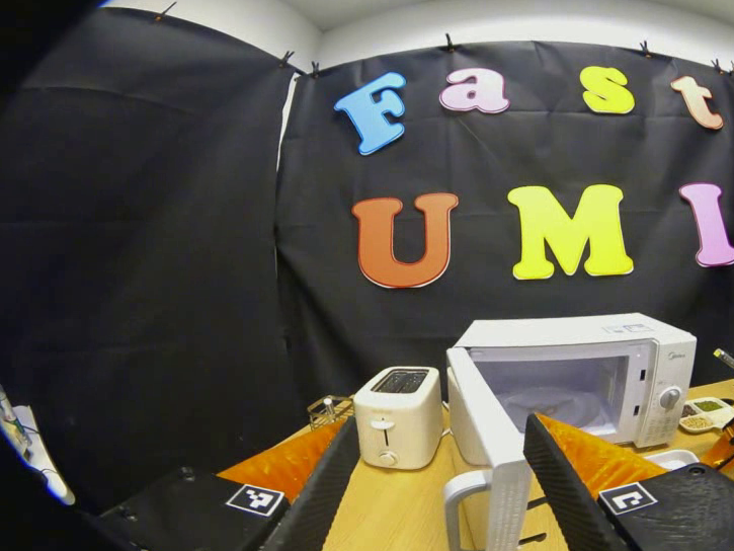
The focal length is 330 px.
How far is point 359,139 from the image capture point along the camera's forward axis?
38.82 inches

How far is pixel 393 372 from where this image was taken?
0.60m

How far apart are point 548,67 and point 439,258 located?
851 mm

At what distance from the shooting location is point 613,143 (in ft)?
2.21

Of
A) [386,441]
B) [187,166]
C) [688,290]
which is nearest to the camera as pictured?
[386,441]

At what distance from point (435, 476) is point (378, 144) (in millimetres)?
1003

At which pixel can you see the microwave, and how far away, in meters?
(605, 371), 0.452 meters

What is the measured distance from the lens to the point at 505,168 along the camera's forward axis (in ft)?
2.65

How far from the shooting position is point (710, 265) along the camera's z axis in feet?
1.68

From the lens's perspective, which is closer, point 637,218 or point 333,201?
point 637,218

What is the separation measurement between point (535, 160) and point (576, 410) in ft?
2.45

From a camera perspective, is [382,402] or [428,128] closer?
[382,402]

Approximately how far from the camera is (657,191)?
23.84 inches

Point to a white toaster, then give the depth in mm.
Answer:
(398, 414), 438 mm

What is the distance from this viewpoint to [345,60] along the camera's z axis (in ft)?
3.72

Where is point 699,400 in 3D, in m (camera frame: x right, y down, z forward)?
(0.694, 0.320, 0.367)

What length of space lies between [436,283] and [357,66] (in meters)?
1.00

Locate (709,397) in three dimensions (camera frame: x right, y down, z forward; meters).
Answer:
(0.744, 0.325, 0.364)

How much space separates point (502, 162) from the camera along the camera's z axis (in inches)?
31.90
